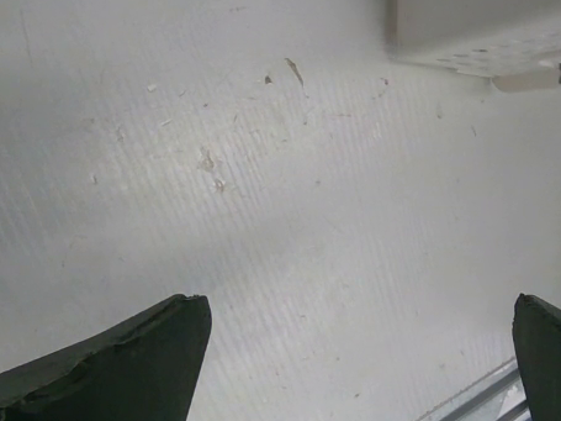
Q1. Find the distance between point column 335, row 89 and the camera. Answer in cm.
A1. 29.9 centimeters

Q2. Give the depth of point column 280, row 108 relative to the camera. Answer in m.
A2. 0.288 meters

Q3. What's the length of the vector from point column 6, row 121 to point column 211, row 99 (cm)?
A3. 8.8 centimeters

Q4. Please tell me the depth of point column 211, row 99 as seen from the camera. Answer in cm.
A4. 27.6 centimeters

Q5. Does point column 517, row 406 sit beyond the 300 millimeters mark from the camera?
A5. yep

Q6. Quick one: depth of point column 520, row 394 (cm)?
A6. 37.7 centimeters

